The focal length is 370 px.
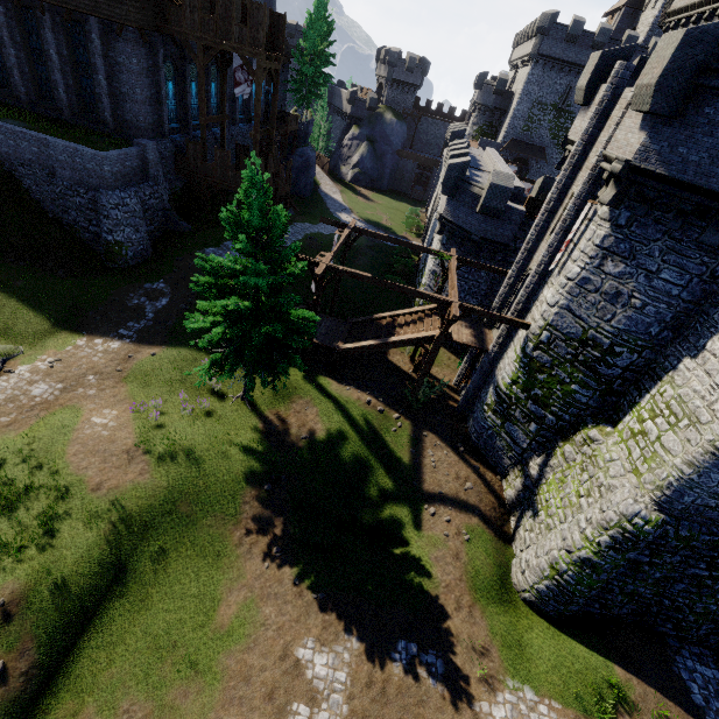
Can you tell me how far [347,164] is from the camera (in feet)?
195

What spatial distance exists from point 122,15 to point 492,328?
88.7 ft

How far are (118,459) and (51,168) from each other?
1929cm

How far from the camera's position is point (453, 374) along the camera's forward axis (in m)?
25.8

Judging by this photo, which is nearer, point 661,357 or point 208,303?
point 661,357

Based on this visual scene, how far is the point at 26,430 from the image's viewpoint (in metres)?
15.6

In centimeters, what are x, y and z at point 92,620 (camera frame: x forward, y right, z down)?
(1124, -811, 792)

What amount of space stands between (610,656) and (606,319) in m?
11.7

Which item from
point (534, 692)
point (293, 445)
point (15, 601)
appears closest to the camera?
point (15, 601)

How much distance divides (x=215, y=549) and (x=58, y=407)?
10178 mm

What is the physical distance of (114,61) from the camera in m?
22.3

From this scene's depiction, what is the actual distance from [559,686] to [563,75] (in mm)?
57235

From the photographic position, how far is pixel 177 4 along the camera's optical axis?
2239 centimetres

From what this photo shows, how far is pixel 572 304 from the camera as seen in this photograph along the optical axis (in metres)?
14.5

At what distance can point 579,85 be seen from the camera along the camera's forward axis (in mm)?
16510

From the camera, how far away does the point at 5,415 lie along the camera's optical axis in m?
16.0

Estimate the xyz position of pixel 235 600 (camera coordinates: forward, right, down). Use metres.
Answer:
(12.66, -4.21, 8.20)

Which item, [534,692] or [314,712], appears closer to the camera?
[314,712]

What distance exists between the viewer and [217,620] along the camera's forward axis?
12152 millimetres

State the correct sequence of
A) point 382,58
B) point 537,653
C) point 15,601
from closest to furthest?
point 15,601 → point 537,653 → point 382,58

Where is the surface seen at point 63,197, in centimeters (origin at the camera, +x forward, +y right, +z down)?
(2265, -1817, -995)

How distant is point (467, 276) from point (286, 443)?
54.1ft

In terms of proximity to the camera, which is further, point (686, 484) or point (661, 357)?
point (661, 357)
